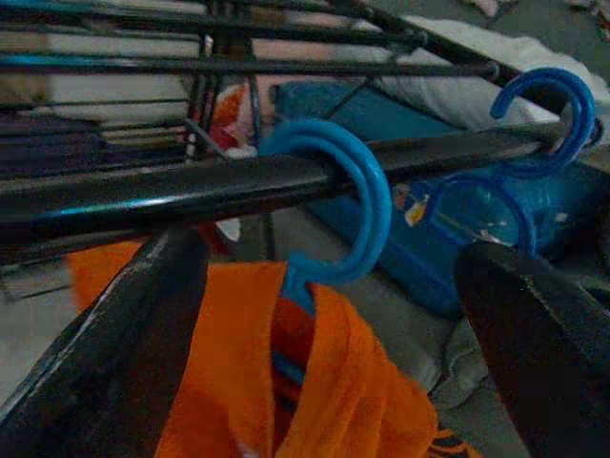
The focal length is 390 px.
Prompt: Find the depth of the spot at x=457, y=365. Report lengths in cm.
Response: 53.5 cm

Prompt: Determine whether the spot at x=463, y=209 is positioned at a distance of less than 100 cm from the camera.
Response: yep

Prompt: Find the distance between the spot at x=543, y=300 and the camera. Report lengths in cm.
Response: 6.8 cm

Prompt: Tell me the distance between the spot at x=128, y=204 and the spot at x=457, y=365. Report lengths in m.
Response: 0.547 m

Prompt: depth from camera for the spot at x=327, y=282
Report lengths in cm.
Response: 12.7 cm

